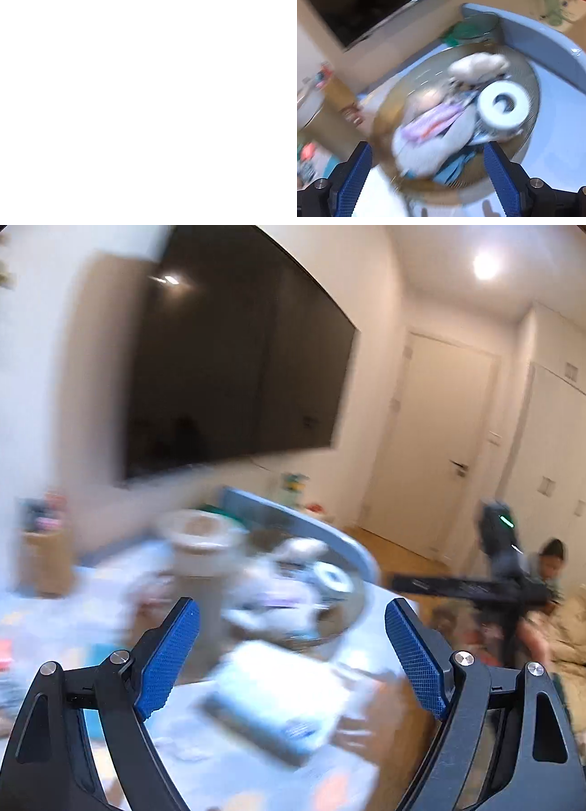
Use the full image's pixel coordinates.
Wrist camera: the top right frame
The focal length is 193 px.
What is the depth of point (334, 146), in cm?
25.3
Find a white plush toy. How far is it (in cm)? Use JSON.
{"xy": [479, 65], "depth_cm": 25.7}
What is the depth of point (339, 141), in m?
0.256
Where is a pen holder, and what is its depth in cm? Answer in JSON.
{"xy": [337, 85], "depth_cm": 50.5}
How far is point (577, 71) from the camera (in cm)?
22.6
